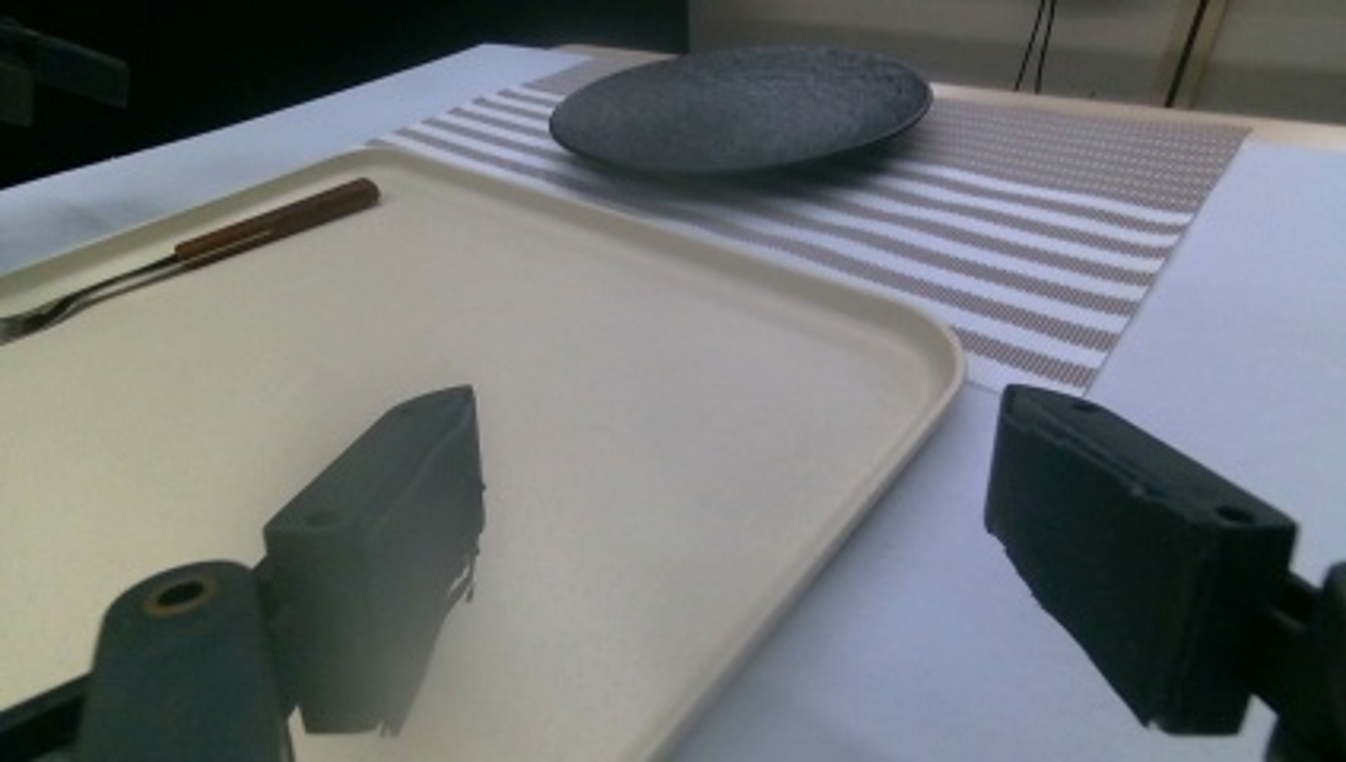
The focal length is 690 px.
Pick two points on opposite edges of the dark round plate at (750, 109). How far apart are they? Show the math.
Actual size ~ 20.2 cm
Edges: (550, 129), (929, 91)
Size in pixels = sqrt((929 - 550)**2 + (129 - 91)**2) = 381 px
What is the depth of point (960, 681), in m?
0.139
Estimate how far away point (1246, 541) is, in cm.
6.1
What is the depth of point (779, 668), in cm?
14.5
